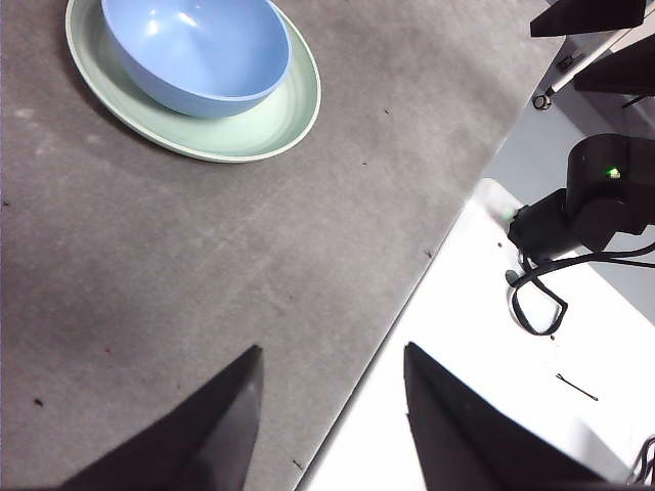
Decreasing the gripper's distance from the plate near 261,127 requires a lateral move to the left.
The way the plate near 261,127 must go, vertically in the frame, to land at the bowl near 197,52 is up.
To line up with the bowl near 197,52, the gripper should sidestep left.
